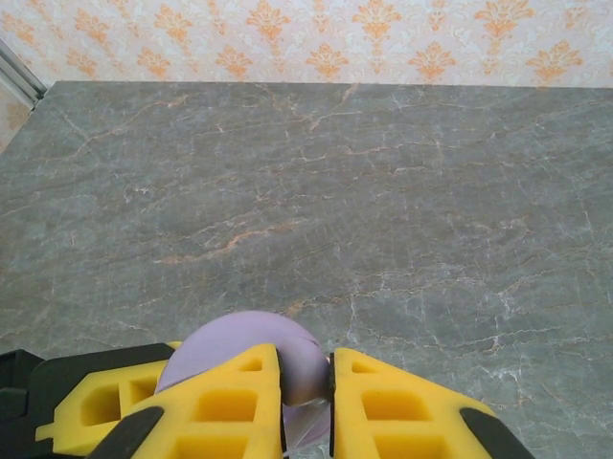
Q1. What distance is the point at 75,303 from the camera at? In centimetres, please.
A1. 44.1 cm

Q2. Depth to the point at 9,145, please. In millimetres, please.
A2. 612 mm

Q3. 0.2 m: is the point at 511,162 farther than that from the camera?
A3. Yes

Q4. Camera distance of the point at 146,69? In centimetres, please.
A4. 61.5 cm

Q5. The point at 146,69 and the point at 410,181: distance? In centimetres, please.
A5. 47.3 cm

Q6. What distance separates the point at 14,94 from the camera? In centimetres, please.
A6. 68.6 cm

